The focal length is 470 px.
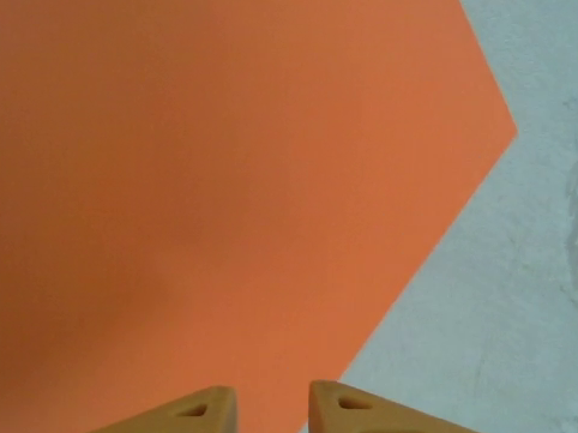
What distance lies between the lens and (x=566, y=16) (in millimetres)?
209

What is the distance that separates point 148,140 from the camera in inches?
4.27

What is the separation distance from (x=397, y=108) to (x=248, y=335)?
0.09 meters

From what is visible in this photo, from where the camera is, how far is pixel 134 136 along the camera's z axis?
10.7 cm

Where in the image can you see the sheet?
(151, 163)

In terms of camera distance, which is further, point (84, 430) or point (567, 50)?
point (567, 50)

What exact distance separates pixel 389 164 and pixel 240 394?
83mm

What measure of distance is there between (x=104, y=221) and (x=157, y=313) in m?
0.03

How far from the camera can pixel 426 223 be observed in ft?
0.53

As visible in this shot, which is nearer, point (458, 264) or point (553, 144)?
point (458, 264)

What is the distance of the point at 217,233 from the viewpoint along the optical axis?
0.12 m

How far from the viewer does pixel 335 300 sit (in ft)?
0.46

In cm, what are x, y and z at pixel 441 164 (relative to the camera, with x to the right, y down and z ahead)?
(5.3, -1.8, 16.6)

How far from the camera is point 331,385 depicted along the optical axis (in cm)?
8.8

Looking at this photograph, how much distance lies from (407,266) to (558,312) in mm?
102

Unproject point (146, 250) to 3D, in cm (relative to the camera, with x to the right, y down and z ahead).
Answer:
(-3.4, 0.8, 10.9)

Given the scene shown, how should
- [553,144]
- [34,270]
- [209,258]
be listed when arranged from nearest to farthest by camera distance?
[34,270] < [209,258] < [553,144]

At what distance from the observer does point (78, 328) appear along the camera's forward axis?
10.0 centimetres
